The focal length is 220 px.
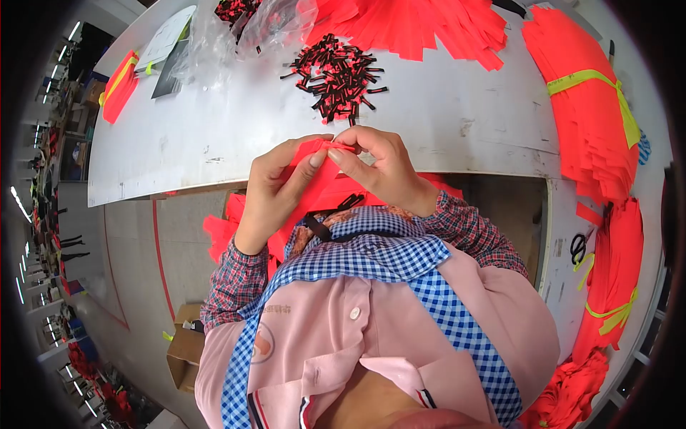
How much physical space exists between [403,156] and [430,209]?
0.268 ft

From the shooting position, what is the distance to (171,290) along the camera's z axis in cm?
135.5

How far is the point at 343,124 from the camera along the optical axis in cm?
46.2

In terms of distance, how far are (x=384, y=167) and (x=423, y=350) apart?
17.7 cm

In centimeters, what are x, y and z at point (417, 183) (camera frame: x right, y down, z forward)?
(8.8, -4.1, 25.0)

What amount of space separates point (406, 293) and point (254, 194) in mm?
185

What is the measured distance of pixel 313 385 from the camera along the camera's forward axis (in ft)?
0.397

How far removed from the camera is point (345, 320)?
0.178 m

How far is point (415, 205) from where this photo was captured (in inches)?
10.28

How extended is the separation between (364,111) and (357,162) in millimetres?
302

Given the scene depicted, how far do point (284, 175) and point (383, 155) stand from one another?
0.107 meters

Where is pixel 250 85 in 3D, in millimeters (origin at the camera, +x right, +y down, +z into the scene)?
(-252, -356, 474)

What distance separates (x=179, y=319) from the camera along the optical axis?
114.9 centimetres

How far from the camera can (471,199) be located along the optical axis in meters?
0.965

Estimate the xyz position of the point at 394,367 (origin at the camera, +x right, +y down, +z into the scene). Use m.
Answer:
(0.032, 0.095, 0.113)

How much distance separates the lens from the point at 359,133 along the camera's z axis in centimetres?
21.1

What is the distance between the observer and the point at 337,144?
0.219 metres
